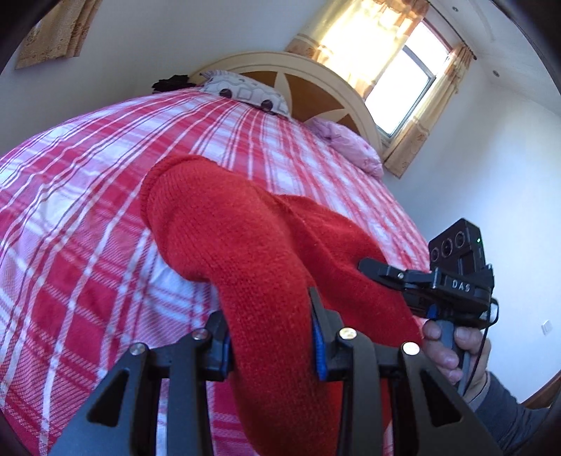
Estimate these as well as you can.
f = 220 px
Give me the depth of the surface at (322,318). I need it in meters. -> Roughly 0.087 m from the viewpoint.
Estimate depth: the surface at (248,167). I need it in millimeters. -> 380 mm or so.
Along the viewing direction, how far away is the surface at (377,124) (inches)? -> About 64.8 in.
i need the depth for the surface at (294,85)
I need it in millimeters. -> 1353 mm, roughly.
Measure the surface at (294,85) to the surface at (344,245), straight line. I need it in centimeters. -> I'd say 168.4 cm.
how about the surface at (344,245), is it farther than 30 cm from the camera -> no
